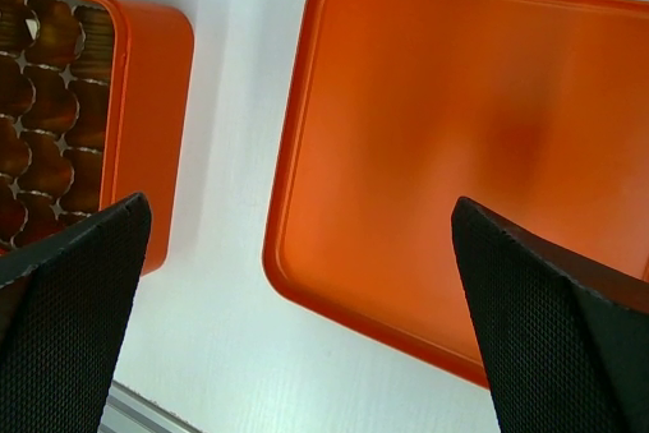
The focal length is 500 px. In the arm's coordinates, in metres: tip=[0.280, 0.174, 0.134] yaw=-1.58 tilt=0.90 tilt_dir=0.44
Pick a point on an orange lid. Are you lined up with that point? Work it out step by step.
Orange lid: at (555, 107)
Spot straight below the gripper: (414, 164)
Error right in the image ~ 0.064 m
Error up in the image ~ 0.030 m
Image right, in the arm's axes = (cos(yaw), sin(yaw)) = (cos(-1.58), sin(-1.58)) = (-0.009, -1.000)
Image up, in the arm's axes = (-sin(yaw), cos(yaw)) = (1.000, -0.009)
Move = error right * image right + error up * image up = 0.064 * (-0.009, -1.000) + 0.030 * (1.000, -0.009) = (0.029, -0.064) m
Goal = tip + move = (0.280, 0.174) + (0.029, -0.064) = (0.309, 0.110) m
Length of the move = sqrt(0.029**2 + (-0.064)**2) = 0.070 m
Lined up (within 0.02 m)? 0.070 >= 0.02, so no
